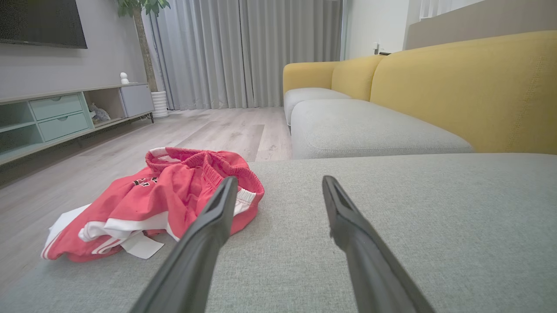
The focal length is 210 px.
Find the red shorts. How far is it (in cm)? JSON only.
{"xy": [174, 195], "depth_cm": 22.9}
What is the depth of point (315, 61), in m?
3.52
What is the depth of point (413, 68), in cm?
110.7
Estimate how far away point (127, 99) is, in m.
2.29
